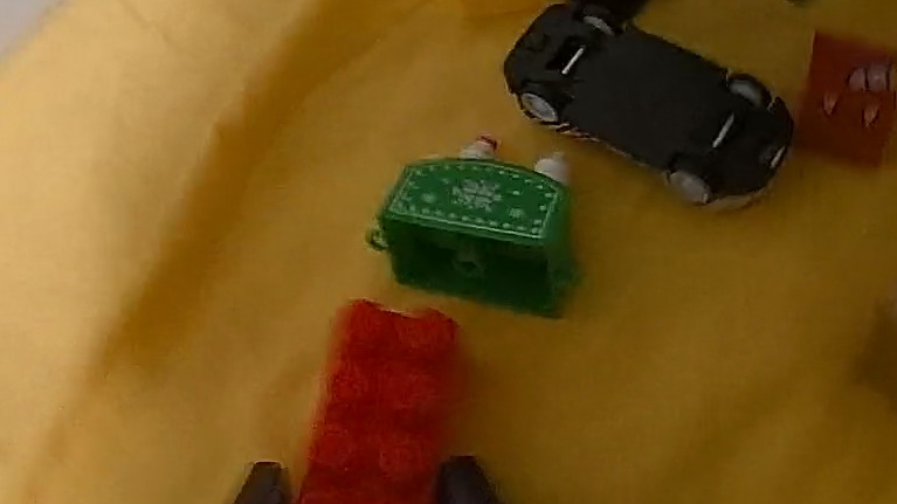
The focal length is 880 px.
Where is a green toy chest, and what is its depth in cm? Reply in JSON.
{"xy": [476, 234], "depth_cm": 15.8}
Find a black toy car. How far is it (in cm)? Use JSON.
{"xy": [651, 105], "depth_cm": 16.7}
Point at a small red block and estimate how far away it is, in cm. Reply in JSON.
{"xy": [850, 99], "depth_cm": 14.9}
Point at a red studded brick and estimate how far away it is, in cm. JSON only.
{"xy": [383, 392], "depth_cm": 15.0}
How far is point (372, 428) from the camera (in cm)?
14.7
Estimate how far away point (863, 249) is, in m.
0.151
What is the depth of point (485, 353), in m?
0.165
